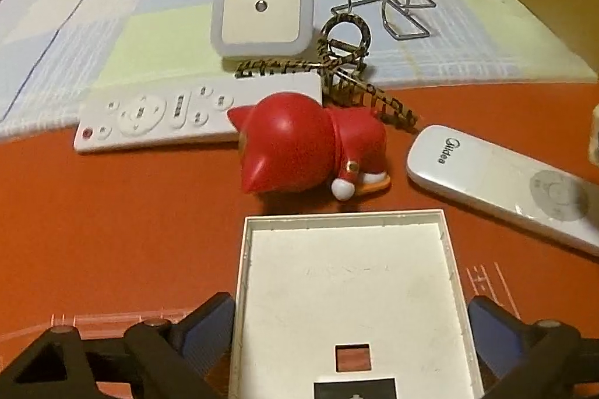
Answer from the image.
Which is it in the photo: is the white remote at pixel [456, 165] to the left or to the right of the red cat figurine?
Right

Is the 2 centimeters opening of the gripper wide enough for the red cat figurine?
Nope

